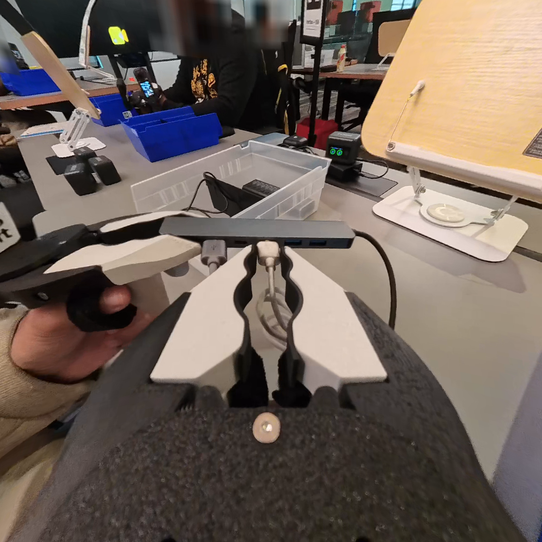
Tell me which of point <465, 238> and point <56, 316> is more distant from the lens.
It's point <465, 238>.
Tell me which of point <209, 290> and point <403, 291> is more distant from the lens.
It's point <403, 291>.
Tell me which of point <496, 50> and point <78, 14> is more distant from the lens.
It's point <78, 14>.
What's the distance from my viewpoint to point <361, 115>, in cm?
268 cm or so.
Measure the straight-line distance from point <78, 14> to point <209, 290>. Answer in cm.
Close to 399 cm.
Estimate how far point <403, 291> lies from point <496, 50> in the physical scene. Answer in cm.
About 32 cm, straight-line.
